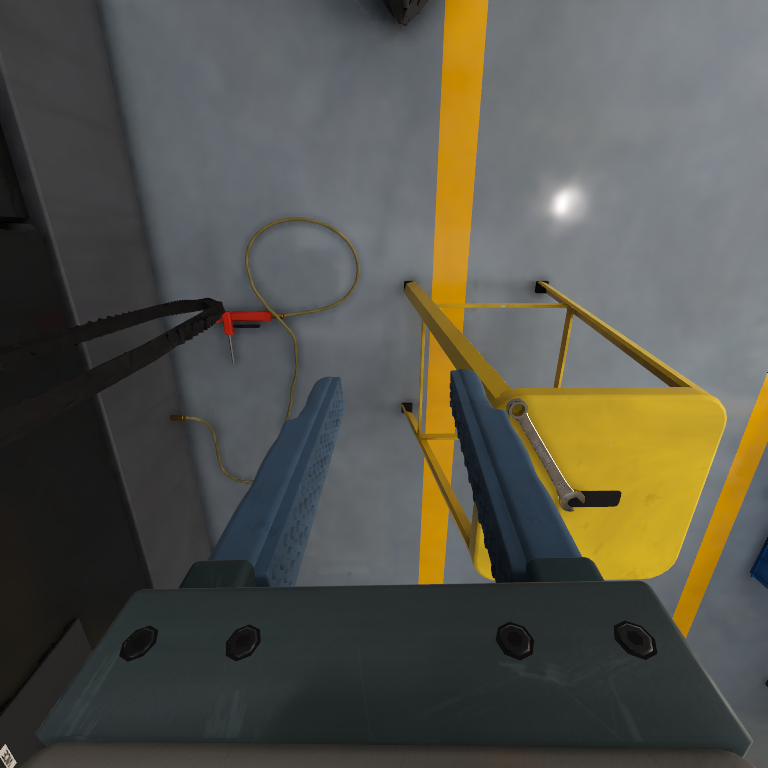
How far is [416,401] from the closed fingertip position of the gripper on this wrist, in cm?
96.2

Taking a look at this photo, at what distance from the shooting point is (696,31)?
0.82 meters

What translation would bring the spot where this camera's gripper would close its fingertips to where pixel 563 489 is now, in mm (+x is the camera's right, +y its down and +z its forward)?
(208, 122, 284)

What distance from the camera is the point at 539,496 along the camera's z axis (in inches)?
3.48

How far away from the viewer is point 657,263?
0.99 metres

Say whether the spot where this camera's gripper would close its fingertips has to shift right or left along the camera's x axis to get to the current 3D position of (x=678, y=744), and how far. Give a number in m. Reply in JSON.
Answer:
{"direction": "right", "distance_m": 0.025}

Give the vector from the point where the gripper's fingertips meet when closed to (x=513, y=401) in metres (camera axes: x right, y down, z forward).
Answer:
(0.134, 0.016, 0.241)

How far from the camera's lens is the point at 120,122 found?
862 mm

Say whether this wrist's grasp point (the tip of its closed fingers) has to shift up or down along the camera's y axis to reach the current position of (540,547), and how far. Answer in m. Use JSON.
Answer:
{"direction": "down", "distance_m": 0.029}

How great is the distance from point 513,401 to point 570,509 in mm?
169

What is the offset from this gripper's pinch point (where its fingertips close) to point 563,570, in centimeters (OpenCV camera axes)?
(2.7, 3.1, -9.9)

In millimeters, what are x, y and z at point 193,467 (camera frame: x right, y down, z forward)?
(-596, 261, 1193)

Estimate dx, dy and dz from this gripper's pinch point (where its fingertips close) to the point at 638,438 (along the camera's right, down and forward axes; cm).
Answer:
(28.5, 5.9, 26.7)

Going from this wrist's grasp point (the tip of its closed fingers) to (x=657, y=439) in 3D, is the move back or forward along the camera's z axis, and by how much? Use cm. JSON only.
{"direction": "forward", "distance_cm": 26.8}

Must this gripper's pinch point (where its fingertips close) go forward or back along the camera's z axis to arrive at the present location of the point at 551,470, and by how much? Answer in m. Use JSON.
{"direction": "forward", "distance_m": 0.274}

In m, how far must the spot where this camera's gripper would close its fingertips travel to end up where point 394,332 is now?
0.89

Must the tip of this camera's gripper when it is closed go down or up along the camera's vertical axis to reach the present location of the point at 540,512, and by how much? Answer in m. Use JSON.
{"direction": "down", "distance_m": 0.025}

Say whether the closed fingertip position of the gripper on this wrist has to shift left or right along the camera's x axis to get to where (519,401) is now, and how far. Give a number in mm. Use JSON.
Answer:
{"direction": "right", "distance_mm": 139}
